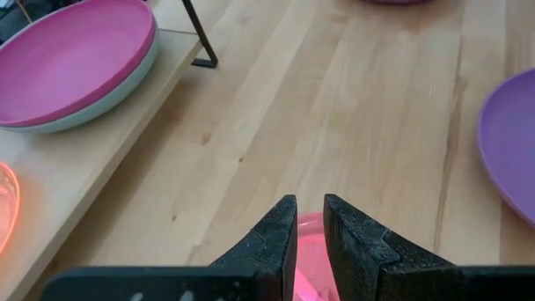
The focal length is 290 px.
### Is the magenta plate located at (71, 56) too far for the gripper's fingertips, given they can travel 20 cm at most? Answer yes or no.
yes

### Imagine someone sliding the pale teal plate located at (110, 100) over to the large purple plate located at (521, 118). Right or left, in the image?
right

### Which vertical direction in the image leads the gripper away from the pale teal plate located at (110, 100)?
down

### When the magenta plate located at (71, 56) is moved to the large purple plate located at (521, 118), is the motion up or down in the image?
down

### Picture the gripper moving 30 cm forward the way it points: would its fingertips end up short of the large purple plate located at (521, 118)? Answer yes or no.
no

